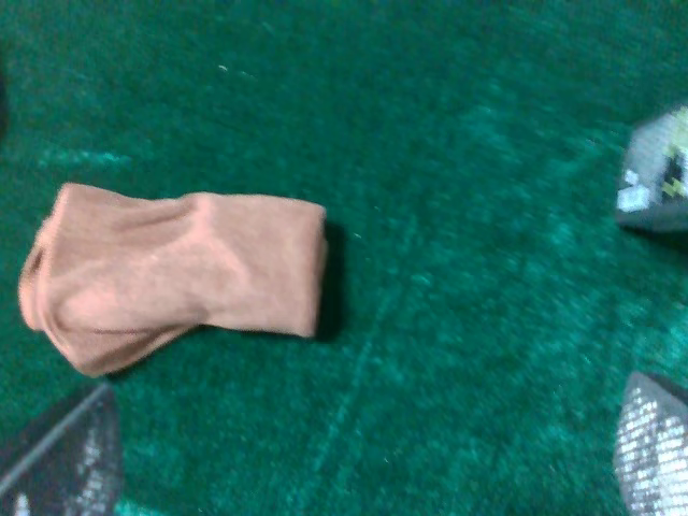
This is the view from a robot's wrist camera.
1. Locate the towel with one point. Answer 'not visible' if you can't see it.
(177, 274)
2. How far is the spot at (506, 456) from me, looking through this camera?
Roughly 413 mm
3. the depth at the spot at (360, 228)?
Roughly 415 mm
